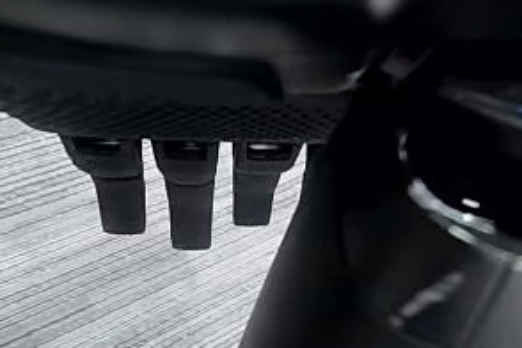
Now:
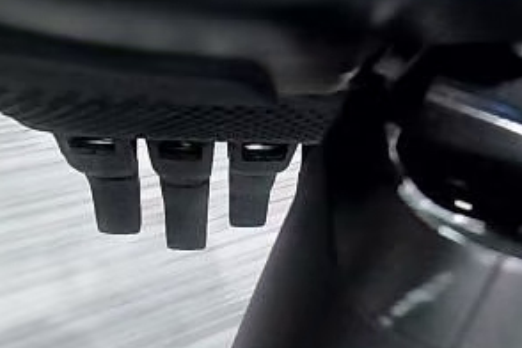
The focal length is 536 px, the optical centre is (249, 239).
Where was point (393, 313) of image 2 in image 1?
on the gripper
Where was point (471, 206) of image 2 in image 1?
on the gripper
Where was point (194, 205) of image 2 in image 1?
on the gripper
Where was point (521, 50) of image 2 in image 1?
on the gripper
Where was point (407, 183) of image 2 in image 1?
on the gripper
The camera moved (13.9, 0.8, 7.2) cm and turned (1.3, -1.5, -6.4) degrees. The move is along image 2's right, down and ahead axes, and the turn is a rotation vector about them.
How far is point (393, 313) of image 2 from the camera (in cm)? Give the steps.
Match in image 1: it moves with the camera, so can't triangulate
Depth by eye ≈ 5.8 cm
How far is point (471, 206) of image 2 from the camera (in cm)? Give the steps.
Match in image 1: it moves with the camera, so can't triangulate
Depth by eye ≈ 6.7 cm
